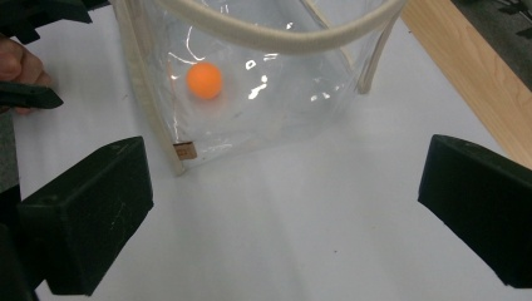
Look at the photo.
Is the orange ball more than 8 cm wide? (yes/no)
Answer: no
which direction in depth does the bag seen at x=290, y=54 travel to get to the orange ball: farther from the camera or closer to it?
Answer: farther
With respect to the bag seen at x=290, y=54, is the orange ball on the right or the left as seen in the photo?
Answer: left
